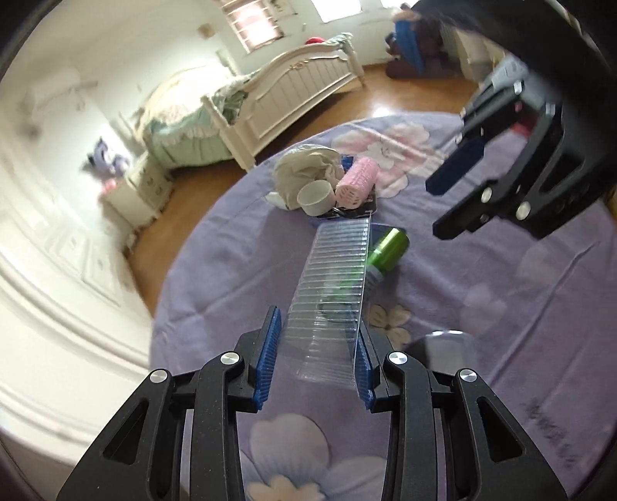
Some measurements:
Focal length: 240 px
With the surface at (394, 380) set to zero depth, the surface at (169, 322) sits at 6.4 inches.
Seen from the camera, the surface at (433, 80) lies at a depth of 67.2 inches.
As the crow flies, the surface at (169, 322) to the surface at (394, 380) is 9.7 inches.
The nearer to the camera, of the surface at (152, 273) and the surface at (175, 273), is the surface at (175, 273).
